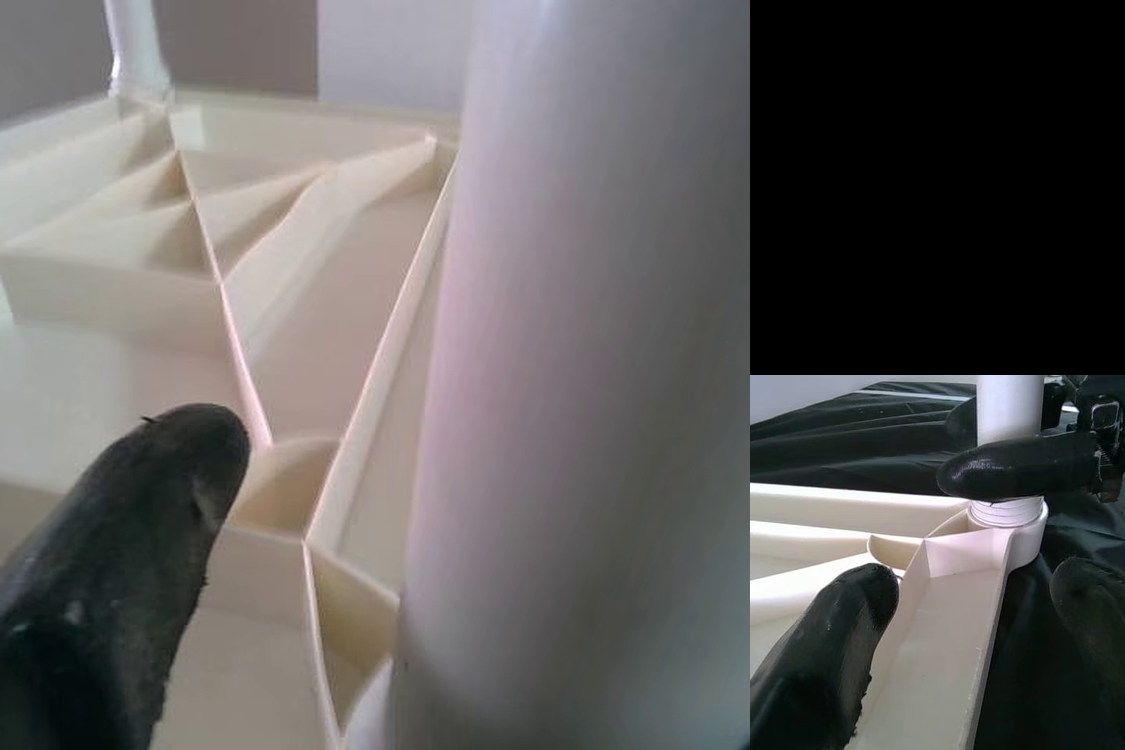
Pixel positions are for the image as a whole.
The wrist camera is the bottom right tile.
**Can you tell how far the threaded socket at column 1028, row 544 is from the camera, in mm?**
231 millimeters

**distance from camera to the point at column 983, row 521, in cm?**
22.3 centimeters

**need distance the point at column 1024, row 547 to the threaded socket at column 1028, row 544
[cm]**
0.4 centimeters

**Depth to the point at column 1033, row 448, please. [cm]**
14.1 centimeters

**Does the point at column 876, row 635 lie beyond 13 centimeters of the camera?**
No

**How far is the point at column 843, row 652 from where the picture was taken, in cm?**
6.4 centimeters

